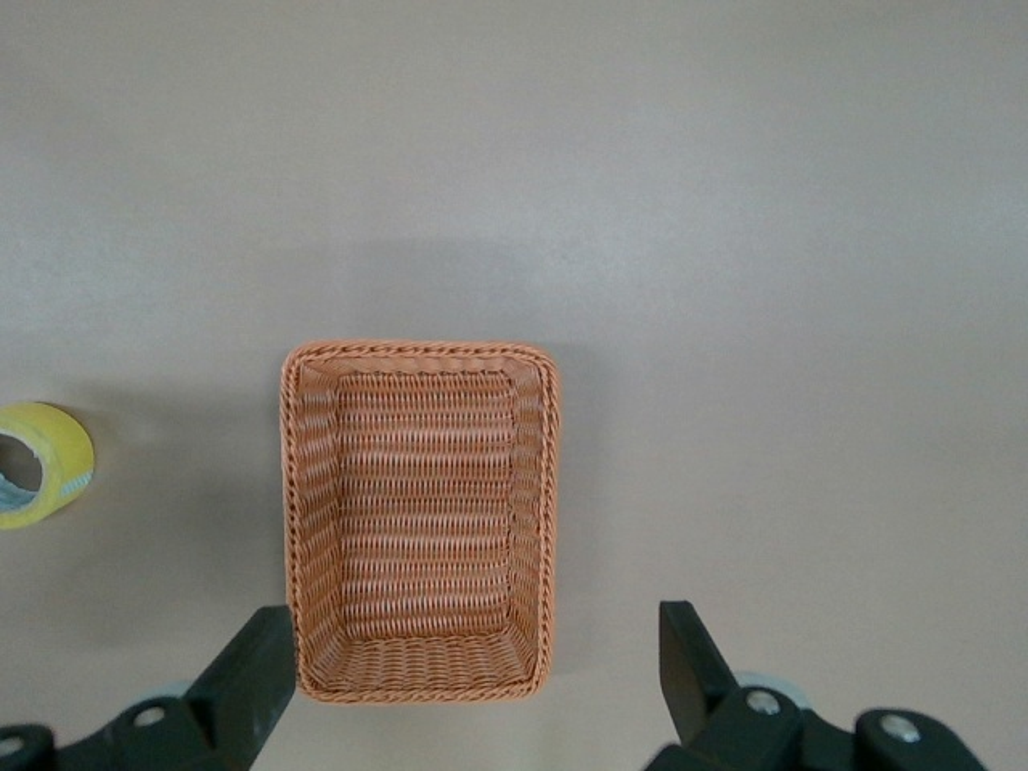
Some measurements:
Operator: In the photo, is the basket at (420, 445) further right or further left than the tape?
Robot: right
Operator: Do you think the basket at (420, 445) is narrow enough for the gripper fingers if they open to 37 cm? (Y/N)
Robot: Y
